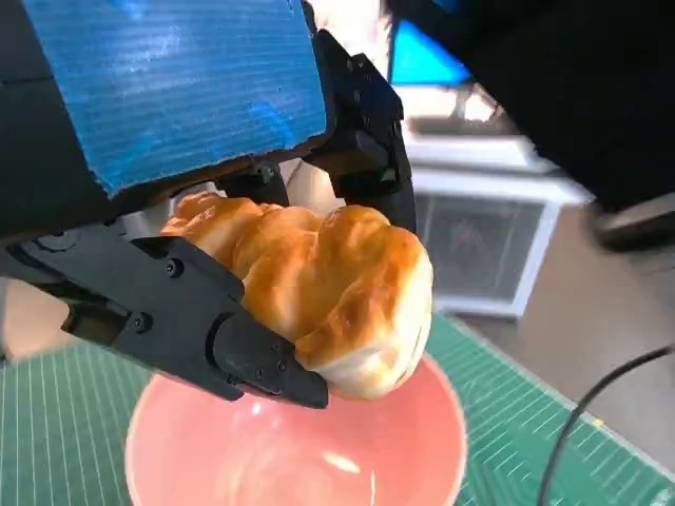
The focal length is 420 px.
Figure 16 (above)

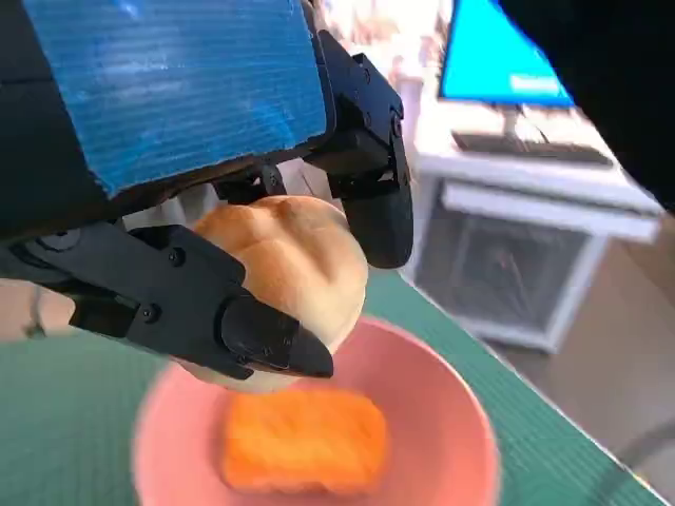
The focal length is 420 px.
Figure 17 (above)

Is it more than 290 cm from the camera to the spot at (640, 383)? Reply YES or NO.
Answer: NO
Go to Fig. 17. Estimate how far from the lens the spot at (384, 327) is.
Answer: The depth is 32.7 cm.
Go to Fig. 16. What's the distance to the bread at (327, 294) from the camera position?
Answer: I'd estimate 12.1 cm.
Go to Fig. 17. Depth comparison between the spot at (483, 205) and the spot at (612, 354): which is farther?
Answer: The spot at (612, 354) is the more distant one.
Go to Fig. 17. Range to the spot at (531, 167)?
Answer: Maybe 95.0 cm.
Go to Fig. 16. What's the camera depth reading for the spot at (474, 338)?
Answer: Somewhere near 45.6 cm.
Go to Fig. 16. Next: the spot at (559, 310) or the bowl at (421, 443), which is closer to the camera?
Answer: Going with the bowl at (421, 443).
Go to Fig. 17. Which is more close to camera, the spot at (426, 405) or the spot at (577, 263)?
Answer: The spot at (426, 405).
